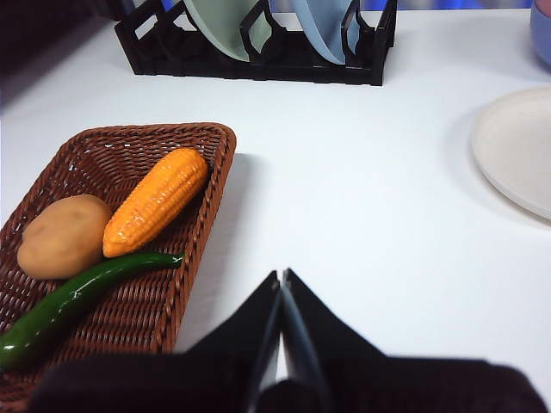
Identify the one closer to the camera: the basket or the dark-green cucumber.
It's the dark-green cucumber.
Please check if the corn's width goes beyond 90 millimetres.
No.
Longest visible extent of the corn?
Estimated 128 millimetres.
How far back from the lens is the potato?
About 312 millimetres.
